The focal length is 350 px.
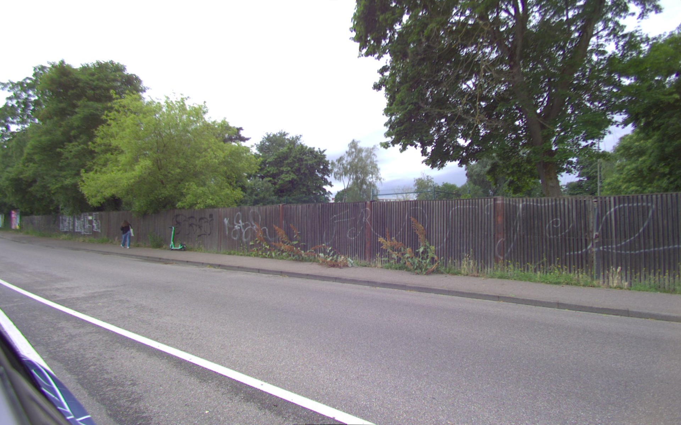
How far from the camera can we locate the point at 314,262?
1246 centimetres

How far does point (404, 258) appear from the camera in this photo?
10.0m

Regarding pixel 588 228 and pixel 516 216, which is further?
pixel 516 216

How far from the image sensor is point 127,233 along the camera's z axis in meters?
19.1

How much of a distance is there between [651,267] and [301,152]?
62444mm

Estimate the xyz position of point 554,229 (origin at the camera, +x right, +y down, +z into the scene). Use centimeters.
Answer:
(526, 43, 851)

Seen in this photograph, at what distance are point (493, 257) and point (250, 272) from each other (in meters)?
7.13

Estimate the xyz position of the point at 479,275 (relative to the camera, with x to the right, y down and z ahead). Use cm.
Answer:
(375, 162, 919)

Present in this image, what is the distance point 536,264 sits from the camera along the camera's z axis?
8.78 meters

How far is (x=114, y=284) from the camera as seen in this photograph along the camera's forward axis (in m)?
8.63

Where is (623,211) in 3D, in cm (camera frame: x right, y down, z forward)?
(633, 0, 776)

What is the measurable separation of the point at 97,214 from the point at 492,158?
2501 cm

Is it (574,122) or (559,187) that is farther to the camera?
(559,187)

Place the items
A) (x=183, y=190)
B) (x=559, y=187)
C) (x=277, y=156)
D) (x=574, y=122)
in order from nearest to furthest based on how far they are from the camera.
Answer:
1. (x=574, y=122)
2. (x=559, y=187)
3. (x=183, y=190)
4. (x=277, y=156)

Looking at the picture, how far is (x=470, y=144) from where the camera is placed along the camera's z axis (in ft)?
56.5

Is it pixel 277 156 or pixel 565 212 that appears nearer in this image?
pixel 565 212

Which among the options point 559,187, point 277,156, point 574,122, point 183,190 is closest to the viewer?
point 574,122

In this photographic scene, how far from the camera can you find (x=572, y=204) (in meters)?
8.16

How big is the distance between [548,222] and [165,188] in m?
16.5

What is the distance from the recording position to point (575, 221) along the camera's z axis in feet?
27.0

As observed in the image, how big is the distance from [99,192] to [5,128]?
18.8 m

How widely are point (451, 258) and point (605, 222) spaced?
11.8 ft

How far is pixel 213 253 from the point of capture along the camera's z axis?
52.1ft
